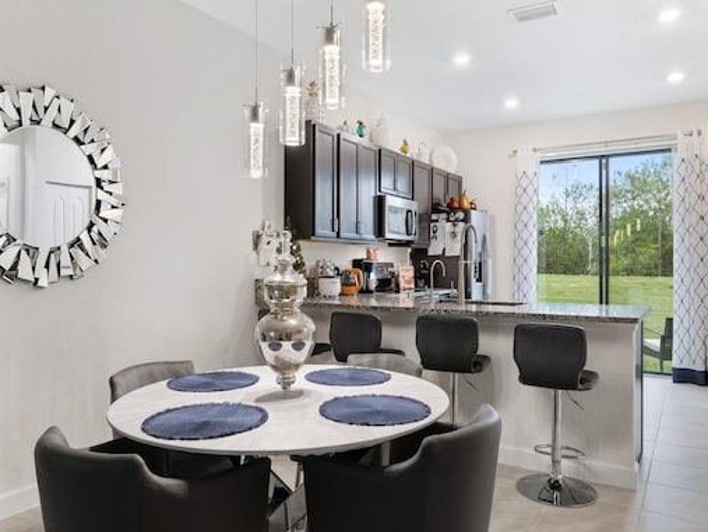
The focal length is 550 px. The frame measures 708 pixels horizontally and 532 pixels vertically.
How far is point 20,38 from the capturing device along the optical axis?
2764 millimetres

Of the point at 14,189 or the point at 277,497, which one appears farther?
the point at 14,189

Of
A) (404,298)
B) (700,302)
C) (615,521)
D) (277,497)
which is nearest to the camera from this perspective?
(277,497)

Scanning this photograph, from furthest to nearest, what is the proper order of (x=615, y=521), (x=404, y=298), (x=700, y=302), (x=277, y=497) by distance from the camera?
(x=700, y=302) → (x=404, y=298) → (x=615, y=521) → (x=277, y=497)

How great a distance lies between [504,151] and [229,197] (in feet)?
13.3

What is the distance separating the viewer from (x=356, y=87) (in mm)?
5301

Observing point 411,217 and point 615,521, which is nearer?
point 615,521

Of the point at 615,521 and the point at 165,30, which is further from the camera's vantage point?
the point at 165,30

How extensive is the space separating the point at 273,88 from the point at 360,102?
1.37m

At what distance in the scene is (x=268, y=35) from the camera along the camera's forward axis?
410cm

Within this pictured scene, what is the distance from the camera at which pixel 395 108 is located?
5.99 meters

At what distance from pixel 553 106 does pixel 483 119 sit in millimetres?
853

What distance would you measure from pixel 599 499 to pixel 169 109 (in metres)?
3.38

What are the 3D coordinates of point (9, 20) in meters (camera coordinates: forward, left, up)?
(2.72, 1.67, 1.19)

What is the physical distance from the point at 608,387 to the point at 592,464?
46 cm

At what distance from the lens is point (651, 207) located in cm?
602

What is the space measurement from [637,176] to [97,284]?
18.5 ft

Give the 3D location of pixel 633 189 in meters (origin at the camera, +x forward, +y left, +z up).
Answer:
(6.13, -3.18, 0.87)

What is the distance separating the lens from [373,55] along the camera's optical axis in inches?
78.8

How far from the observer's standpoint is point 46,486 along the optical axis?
1399 mm

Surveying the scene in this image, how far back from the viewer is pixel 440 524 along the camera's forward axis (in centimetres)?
147

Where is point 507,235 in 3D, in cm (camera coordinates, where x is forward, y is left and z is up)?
(672, -190, 38)

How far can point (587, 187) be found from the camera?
6405 mm
